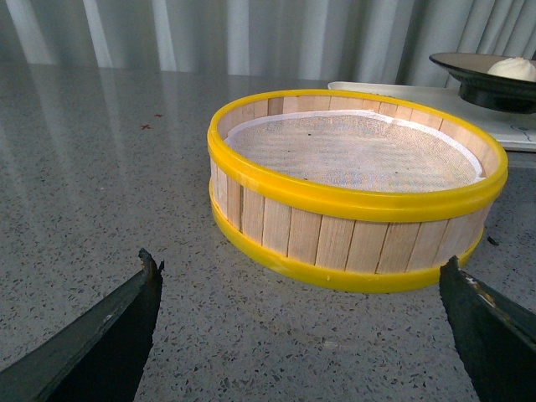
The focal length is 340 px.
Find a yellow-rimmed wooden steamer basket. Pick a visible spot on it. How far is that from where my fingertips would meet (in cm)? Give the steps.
Where the fingertips would meet: pixel (296, 276), depth ≈ 10.2 cm
Yellow-rimmed wooden steamer basket: pixel (328, 236), depth ≈ 18.4 cm
Ahead = object depth - fingertip depth = 18.4 - 10.2 = 8.2 cm
Right of the fingertips ≈ 2.5 cm
Down from the fingertips ≈ -0.5 cm
Total distance = √(ahead² + right² + down²) = √(8.2² + 2.5² + (-0.5)²) = 8.6 cm
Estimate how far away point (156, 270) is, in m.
0.09
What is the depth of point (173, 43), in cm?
67.8
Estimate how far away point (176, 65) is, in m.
0.70
